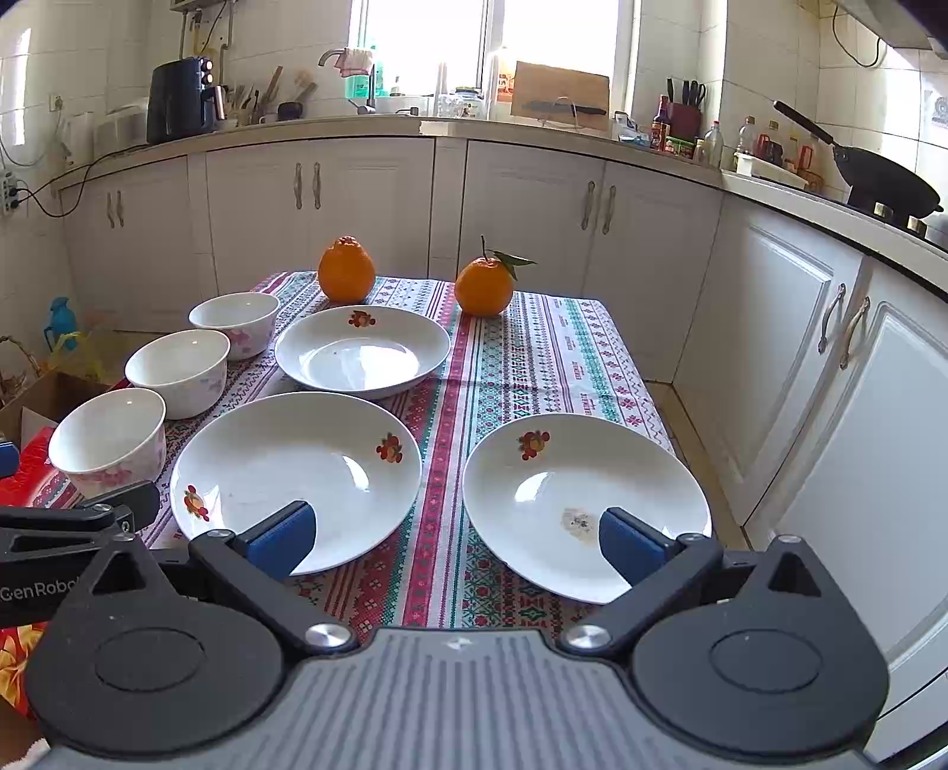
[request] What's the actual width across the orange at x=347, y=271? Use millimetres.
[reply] approx. 80 millimetres
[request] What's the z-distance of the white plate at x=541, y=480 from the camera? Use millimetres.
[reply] approx. 339 millimetres
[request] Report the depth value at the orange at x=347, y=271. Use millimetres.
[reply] approx. 565 millimetres
